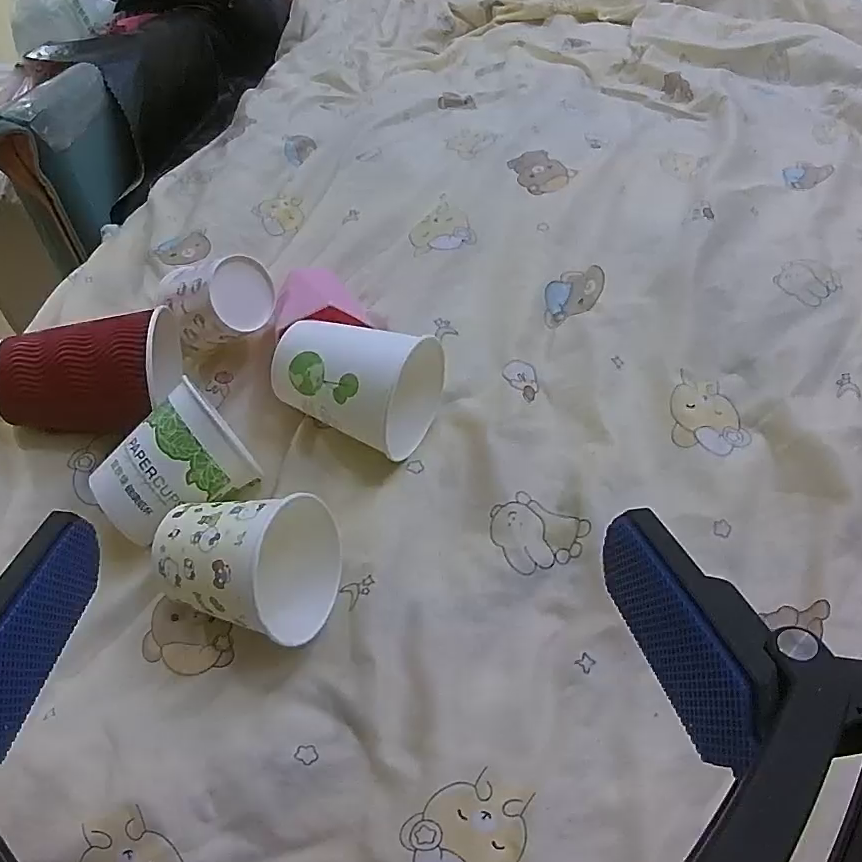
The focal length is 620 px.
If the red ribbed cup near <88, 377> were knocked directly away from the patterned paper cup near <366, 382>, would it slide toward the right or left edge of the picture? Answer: left
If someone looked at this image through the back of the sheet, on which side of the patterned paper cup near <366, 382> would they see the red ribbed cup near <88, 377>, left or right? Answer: right
